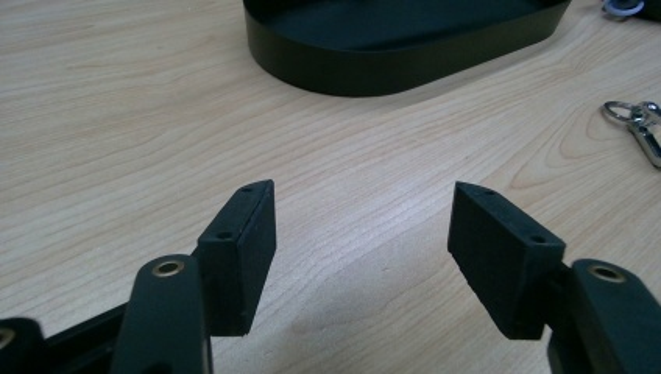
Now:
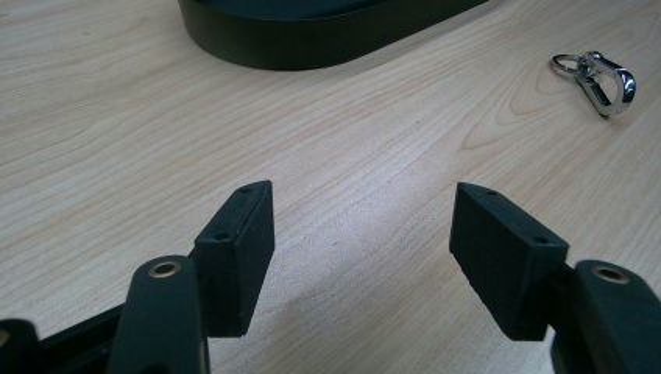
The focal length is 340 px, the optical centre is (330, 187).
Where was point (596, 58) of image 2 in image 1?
[652, 109]
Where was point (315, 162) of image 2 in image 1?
[368, 188]
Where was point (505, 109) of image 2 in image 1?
[555, 152]
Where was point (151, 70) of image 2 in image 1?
[217, 86]
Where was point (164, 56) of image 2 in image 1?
[228, 74]
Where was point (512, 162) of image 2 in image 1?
[560, 206]
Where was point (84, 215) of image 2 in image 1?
[153, 217]
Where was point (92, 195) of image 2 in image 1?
[161, 199]
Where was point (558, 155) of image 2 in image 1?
[609, 202]
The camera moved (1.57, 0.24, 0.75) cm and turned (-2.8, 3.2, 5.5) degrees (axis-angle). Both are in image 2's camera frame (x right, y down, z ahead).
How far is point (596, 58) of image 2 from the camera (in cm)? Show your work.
Match in image 1: (652, 109)
Lens distortion: small
With the camera's turn undone = (652, 109) rotated by (2.8, -3.2, -5.5) degrees = (613, 67)
Parallax in x = 613 - 596 = 17 px
Pixels from centre = 613 - 330 = 283 px
Depth = (focal length * move right - pixels from centre * move ahead) / parallax = (340 * 1.57 - 283 * 0.75) / 17 = (533.8 - 212.25) / 17 = 321.55 / 17 = 18.9 cm
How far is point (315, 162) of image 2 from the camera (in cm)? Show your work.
Match in image 1: (368, 188)
Lens distortion: small
With the camera's turn undone = (368, 188) rotated by (2.8, -3.2, -5.5) degrees = (348, 169)
Parallax in x = 348 - 315 = 33 px
Pixels from centre = 348 - 330 = 18 px
Depth = (focal length * move right - pixels from centre * move ahead) / parallax = (340 * 1.57 - 18 * 0.75) / 33 = (533.8 - 13.5) / 33 = 520.3 / 33 = 15.8 cm
